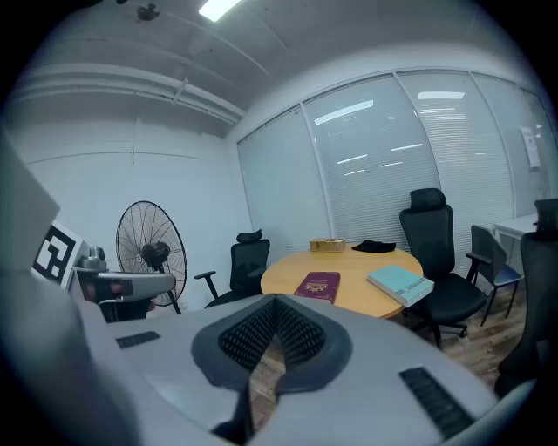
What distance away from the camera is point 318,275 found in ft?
1.976

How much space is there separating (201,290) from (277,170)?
160.5 centimetres

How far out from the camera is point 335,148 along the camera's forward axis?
109.1 centimetres

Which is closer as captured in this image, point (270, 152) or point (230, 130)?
point (270, 152)

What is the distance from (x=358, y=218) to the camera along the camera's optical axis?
1.102m

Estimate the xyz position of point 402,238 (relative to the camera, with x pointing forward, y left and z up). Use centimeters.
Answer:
(90.6, -107.3, -9.8)

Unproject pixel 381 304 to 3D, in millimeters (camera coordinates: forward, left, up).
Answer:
(352, -354, -270)

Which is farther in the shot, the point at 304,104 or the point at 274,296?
the point at 304,104

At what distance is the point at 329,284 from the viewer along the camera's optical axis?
0.508 meters

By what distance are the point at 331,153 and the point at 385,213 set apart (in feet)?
2.433

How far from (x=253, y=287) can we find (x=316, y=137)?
5.363ft

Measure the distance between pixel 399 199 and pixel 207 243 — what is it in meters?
1.950

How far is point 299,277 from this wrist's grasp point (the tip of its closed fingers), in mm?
667

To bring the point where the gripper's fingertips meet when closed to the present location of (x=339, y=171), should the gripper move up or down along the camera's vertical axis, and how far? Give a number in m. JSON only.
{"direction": "up", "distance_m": 0.577}

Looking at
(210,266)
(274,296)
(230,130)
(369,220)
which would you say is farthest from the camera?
(230,130)

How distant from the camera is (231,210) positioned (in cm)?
167.8

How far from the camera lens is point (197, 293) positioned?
1206mm

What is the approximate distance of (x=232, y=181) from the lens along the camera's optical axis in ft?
5.766

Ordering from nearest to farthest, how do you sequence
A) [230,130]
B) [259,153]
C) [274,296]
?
[274,296] → [259,153] → [230,130]

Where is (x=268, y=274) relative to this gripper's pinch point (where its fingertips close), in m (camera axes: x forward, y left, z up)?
(0.725, 0.062, -0.260)

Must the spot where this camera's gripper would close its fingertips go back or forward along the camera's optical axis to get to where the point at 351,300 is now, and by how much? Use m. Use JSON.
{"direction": "forward", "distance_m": 0.323}

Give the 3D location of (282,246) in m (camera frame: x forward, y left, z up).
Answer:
(1.594, -0.041, -0.233)

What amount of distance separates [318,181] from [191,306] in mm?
1861

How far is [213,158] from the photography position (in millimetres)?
1581

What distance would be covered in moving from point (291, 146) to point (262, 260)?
4.141 ft

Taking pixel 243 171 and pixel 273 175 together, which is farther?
pixel 243 171

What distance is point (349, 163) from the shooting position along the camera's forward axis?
3.465 ft
